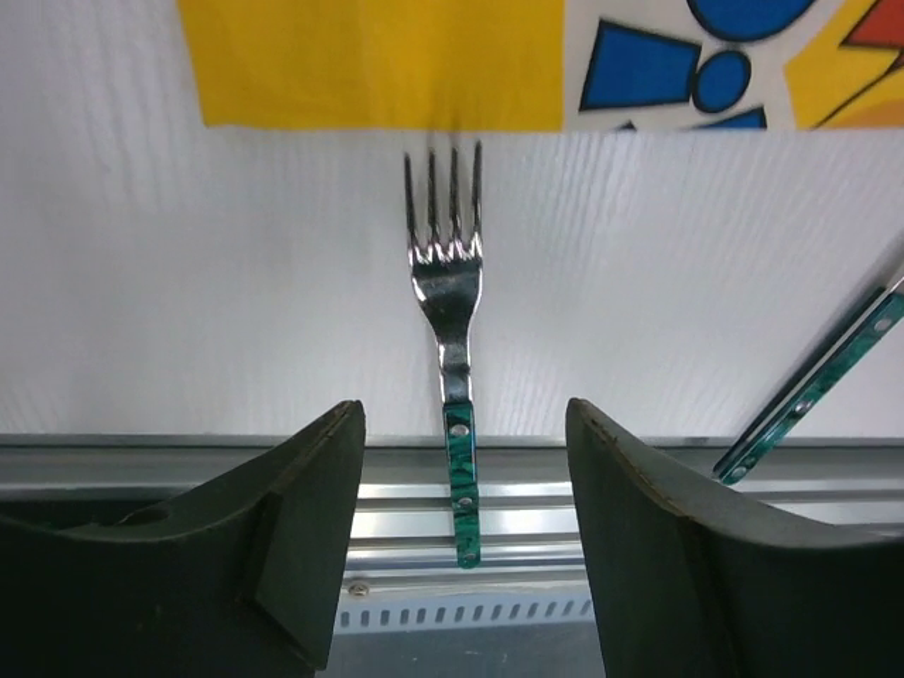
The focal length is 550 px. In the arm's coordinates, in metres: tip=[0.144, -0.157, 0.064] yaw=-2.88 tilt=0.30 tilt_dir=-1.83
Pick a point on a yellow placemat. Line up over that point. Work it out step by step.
Yellow placemat: pixel (382, 57)
Going straight down, the gripper lands at: (442, 312)
Error right in the picture: about -0.013 m
Error up in the picture: about 0.080 m
Picture right, in the arm's axes = (cos(yaw), sin(yaw)) = (cos(-2.88), sin(-2.88)) = (-0.966, -0.259)
Picture up, in the arm's axes = (-sin(yaw), cos(yaw)) = (0.259, -0.966)
Move = error right * picture right + error up * picture up = -0.013 * (-0.966, -0.259) + 0.080 * (0.259, -0.966) = (0.033, -0.074) m
New position = tip + move = (0.144, -0.157) + (0.033, -0.074) = (0.177, -0.231) m
Distance to move = sqrt(0.033^2 + (-0.074)^2) = 0.081 m
Lined up before the move (within 0.02 m)? 0.081 >= 0.02, so no
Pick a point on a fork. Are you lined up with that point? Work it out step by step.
Fork: pixel (449, 283)
Going straight down, the gripper lands at: (442, 312)
Error right in the picture: about 0.003 m
Error up in the picture: about 0.011 m
Picture right, in the arm's axes = (cos(yaw), sin(yaw)) = (cos(-2.88), sin(-2.88)) = (-0.966, -0.259)
Picture up, in the arm's axes = (-sin(yaw), cos(yaw)) = (0.259, -0.966)
Move = error right * picture right + error up * picture up = 0.003 * (-0.966, -0.259) + 0.011 * (0.259, -0.966) = (0.000, -0.011) m
New position = tip + move = (0.144, -0.157) + (0.000, -0.011) = (0.144, -0.168) m
Distance to move = sqrt(0.000^2 + (-0.011)^2) = 0.011 m
Lined up (within 0.02 m)? 0.011 < 0.02, so yes
